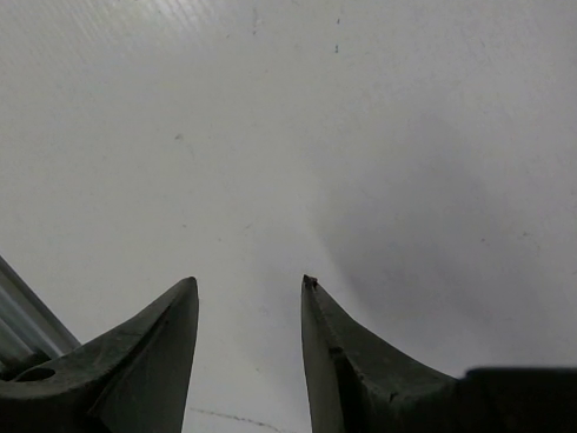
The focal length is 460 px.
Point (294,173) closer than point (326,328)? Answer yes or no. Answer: No
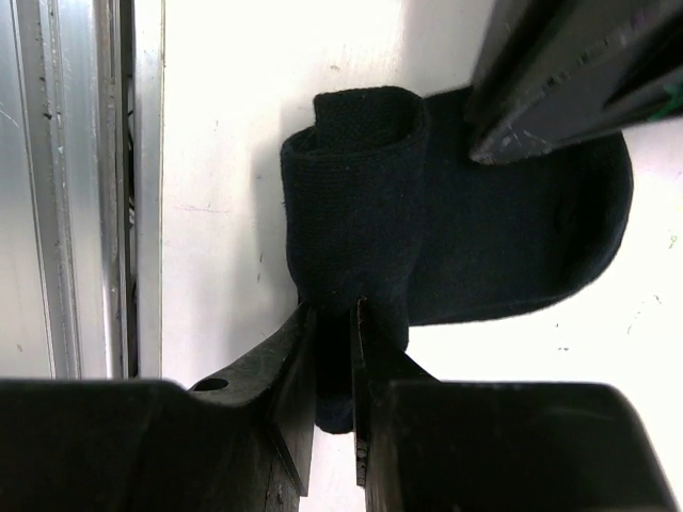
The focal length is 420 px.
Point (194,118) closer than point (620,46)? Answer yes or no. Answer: No
